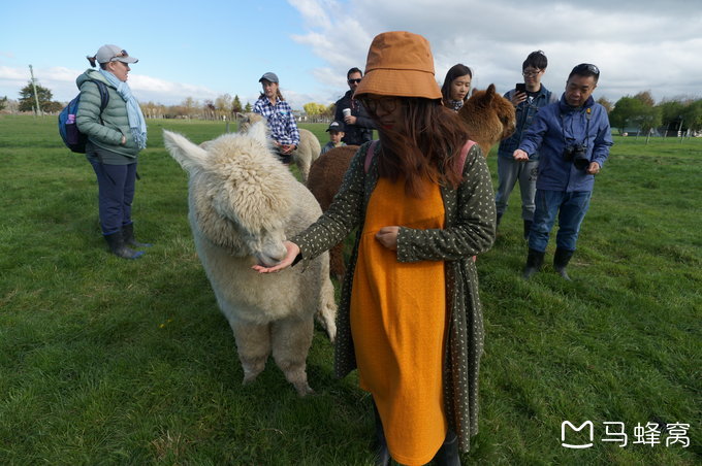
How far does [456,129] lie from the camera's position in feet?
4.78

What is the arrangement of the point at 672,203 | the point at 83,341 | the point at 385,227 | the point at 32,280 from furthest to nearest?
1. the point at 672,203
2. the point at 32,280
3. the point at 83,341
4. the point at 385,227

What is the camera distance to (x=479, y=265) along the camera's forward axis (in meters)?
4.49

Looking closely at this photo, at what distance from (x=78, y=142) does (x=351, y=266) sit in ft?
14.1

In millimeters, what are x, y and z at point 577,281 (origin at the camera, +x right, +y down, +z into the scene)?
(2604, 563, 4102)

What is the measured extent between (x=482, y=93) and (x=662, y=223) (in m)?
5.41

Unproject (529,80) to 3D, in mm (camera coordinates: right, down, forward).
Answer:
(2231, -1908, 4473)

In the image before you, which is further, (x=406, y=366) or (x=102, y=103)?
(x=102, y=103)

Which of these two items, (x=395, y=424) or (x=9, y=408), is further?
(x=9, y=408)

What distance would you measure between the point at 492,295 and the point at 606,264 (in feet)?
6.45

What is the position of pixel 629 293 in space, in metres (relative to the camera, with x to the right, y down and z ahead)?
(3.01, 0.65, 3.86)

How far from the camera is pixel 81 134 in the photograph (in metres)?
4.24

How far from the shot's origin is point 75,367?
2799mm

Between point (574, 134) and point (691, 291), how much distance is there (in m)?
2.26

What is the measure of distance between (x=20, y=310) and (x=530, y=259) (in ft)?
18.2

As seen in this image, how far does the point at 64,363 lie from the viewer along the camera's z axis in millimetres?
2842

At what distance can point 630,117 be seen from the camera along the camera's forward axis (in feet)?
160

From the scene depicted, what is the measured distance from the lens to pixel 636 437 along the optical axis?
2.27 meters

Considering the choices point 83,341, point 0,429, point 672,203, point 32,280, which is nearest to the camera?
point 0,429

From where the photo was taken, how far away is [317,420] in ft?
7.57

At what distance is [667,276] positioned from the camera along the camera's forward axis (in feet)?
14.0

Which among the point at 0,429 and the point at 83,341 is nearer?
the point at 0,429

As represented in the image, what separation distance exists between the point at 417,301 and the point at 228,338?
224 cm
